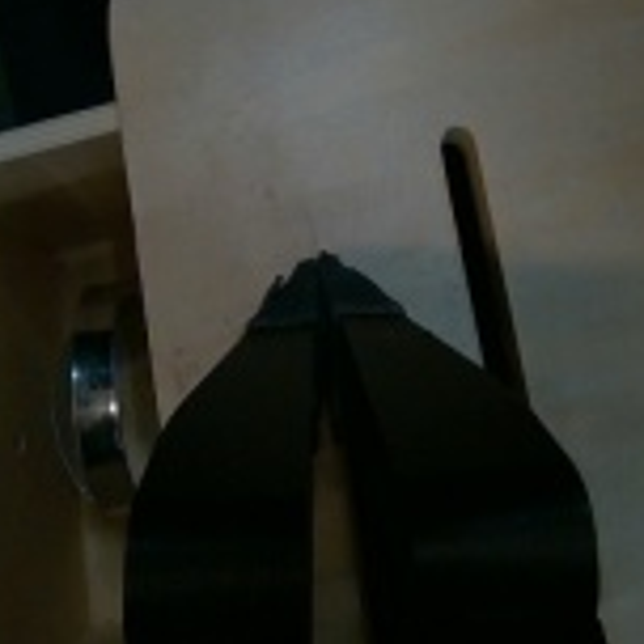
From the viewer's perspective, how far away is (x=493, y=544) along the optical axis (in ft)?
0.242

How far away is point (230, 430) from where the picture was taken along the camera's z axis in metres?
0.089

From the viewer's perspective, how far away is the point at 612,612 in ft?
0.416

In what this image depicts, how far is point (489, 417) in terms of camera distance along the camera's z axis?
8.9cm

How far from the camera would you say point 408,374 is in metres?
0.102

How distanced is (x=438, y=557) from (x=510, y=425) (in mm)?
20

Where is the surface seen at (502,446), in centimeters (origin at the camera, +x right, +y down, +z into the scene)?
(2.2, 1.1, 8.3)

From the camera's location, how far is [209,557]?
7.2cm

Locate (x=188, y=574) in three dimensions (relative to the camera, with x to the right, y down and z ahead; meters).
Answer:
(-0.014, 0.020, 0.072)

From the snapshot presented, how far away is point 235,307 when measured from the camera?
12.6cm

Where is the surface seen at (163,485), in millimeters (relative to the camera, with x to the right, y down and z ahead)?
(-19, 14, 78)

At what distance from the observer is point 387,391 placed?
9.7 cm

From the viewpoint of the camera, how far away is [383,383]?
0.328 feet
